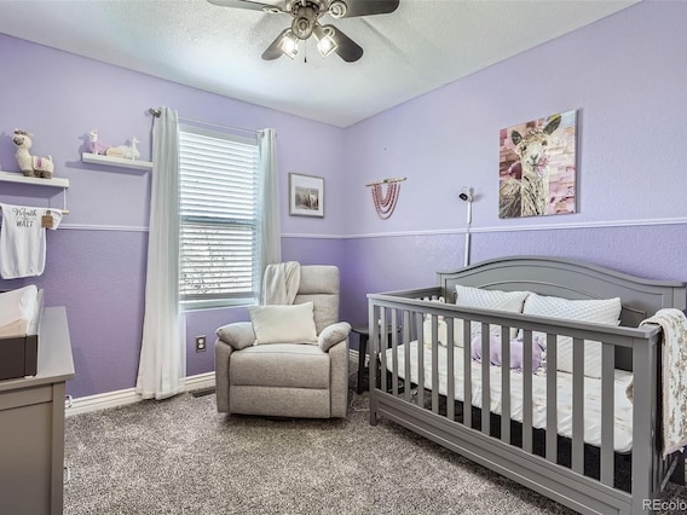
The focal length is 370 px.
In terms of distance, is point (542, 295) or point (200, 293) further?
point (200, 293)

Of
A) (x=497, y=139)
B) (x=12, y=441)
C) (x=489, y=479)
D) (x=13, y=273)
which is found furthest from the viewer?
(x=497, y=139)

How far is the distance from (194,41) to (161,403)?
8.12ft

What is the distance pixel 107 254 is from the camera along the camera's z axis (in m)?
2.59

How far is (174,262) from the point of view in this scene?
2794mm

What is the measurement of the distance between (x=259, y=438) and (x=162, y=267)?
142 cm

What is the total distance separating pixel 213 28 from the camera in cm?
218

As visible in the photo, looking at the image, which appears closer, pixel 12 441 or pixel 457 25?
pixel 12 441

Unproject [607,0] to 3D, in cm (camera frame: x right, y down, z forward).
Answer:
(140, -136, 201)

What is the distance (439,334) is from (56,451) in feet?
6.47

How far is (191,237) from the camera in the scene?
298 cm

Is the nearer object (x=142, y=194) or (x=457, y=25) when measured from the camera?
(x=457, y=25)

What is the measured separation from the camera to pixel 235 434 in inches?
87.4

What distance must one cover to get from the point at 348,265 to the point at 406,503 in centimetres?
248

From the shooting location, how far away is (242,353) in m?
2.39

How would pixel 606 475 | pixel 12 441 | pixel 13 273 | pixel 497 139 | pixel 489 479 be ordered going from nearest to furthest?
pixel 12 441
pixel 606 475
pixel 489 479
pixel 13 273
pixel 497 139

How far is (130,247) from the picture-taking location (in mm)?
2689

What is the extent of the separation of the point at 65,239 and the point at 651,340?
10.4ft

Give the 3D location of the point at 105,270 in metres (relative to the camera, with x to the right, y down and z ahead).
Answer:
(-1.68, 0.09, 2.59)

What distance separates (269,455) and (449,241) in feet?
6.47

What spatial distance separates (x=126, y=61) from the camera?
2.55 metres

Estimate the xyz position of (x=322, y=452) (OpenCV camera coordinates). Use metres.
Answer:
(-0.12, 1.06, 2.03)

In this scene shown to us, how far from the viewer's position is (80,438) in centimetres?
215
